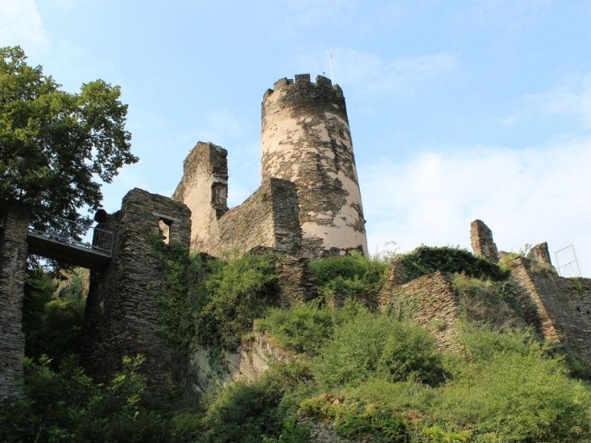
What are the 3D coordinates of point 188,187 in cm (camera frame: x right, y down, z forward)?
(-352, -114, 2364)

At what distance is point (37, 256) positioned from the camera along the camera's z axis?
662 inches

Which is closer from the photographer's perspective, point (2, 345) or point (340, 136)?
point (2, 345)

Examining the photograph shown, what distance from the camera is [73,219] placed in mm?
17073

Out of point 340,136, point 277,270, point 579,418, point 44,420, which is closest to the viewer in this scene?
point 579,418

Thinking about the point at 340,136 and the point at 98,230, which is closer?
the point at 98,230

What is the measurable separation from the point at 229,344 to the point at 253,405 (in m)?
2.73

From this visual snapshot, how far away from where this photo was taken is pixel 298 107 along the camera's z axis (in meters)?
22.0

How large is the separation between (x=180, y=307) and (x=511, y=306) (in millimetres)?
7116

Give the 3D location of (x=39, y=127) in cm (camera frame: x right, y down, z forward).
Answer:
(-584, -215, 1627)

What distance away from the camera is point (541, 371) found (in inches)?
386

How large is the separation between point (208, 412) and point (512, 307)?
22.4ft

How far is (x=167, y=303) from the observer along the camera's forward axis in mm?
15979

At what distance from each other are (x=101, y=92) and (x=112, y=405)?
823cm

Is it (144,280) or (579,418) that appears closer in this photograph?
(579,418)

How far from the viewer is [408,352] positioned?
38.2 feet

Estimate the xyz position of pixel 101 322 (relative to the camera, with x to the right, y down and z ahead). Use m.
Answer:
(-4.38, 2.27, 16.11)

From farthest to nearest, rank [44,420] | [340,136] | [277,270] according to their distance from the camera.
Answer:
[340,136], [277,270], [44,420]

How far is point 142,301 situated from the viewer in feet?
51.9

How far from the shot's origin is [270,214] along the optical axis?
17755mm

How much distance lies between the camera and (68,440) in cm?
1126

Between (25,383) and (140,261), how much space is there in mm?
4175

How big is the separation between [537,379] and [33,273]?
38.6 feet
